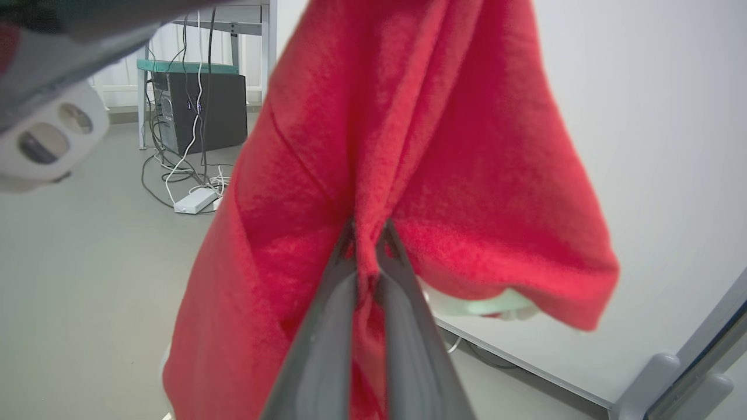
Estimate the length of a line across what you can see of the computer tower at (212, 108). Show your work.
True span ≈ 56.7 cm
Opposite edges: (156, 111), (246, 107)
Apparent span = √((246 - 156)² + (111 - 107)²) = 90 px
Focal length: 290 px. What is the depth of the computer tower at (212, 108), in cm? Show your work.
Depth = focal length × true span / apparent span = 290 × 56.7 / 90 = 182.7 cm
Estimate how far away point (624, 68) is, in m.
0.397
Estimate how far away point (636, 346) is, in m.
0.497
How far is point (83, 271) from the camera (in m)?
0.786
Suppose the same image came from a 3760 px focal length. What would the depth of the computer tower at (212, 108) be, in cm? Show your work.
Depth = focal length × true span / apparent span = 3760 × 56.7 / 90 = 2368.8 cm
